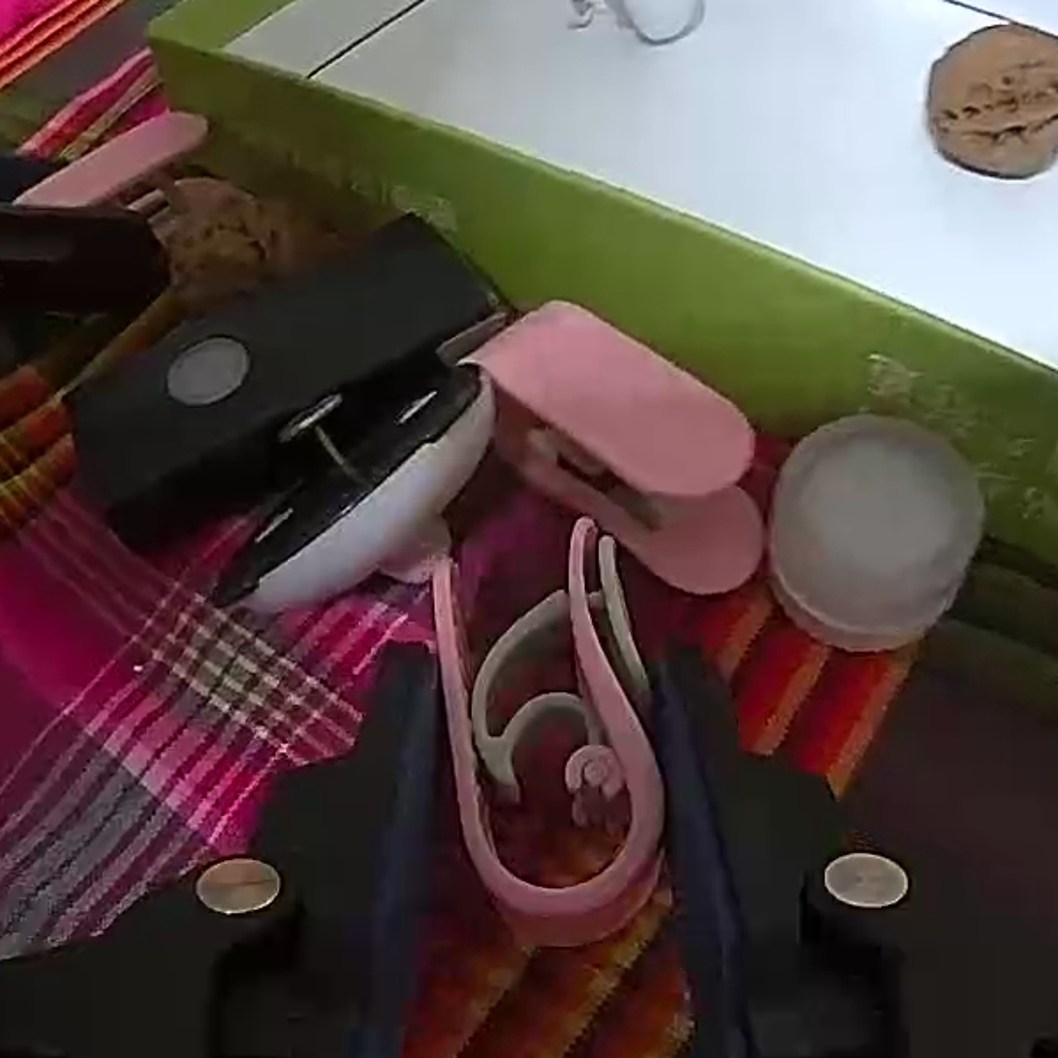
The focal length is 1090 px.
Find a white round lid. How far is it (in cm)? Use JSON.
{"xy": [875, 532], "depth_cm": 13.0}
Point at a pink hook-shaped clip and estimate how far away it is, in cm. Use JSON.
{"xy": [544, 776], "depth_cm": 12.3}
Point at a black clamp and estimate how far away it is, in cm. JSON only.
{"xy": [279, 405], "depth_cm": 15.0}
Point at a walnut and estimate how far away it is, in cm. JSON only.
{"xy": [1007, 99], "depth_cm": 18.2}
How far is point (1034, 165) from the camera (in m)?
0.187
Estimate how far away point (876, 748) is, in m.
0.128
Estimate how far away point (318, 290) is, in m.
0.164
